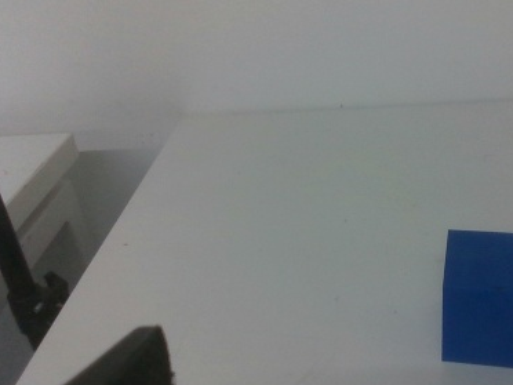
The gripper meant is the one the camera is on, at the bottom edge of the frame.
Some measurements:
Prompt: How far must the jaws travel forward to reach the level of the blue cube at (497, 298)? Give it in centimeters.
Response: That'd be 16.5 cm.

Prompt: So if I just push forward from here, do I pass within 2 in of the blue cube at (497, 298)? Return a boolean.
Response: False

